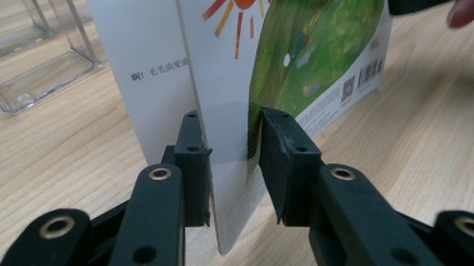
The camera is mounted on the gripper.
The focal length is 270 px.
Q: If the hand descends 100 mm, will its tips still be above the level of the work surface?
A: nope
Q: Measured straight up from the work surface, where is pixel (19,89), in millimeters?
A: 0 mm
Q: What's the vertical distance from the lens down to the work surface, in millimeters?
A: 140 mm
